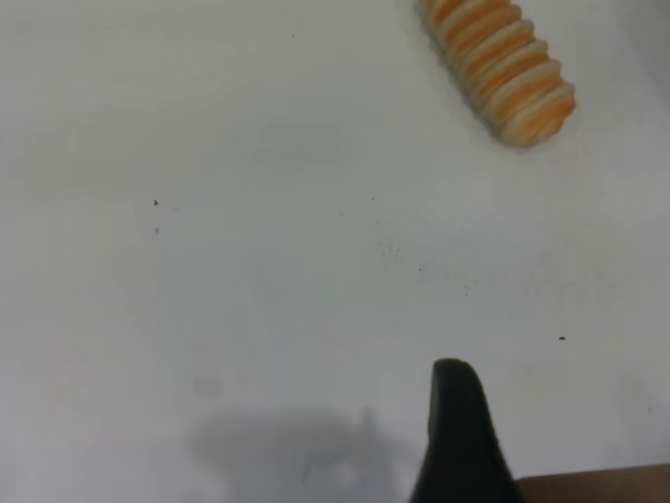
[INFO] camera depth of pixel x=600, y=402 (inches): 16.8
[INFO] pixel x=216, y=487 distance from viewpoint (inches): 15.9
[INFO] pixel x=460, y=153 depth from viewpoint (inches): 18.3
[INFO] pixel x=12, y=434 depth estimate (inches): 16.0
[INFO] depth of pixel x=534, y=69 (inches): 17.2
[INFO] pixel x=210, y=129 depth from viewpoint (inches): 18.1
